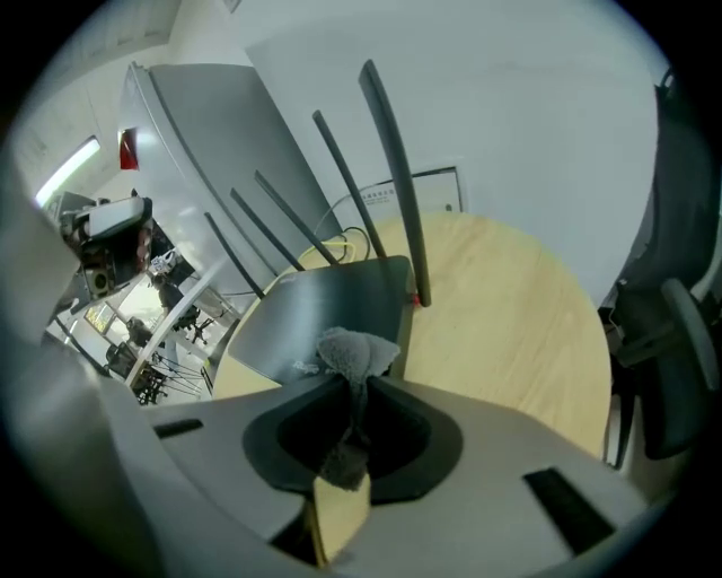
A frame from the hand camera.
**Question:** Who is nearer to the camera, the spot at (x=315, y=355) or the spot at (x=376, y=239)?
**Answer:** The spot at (x=315, y=355).

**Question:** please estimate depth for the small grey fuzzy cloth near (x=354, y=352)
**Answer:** About 10.5 centimeters.

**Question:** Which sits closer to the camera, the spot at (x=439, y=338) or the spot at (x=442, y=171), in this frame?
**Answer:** The spot at (x=439, y=338).

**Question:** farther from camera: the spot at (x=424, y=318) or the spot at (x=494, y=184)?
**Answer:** The spot at (x=494, y=184).

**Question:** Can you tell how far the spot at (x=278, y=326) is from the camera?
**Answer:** About 20.4 centimeters.

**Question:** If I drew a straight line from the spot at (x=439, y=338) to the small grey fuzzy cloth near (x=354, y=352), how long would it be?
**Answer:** About 9.9 centimeters.

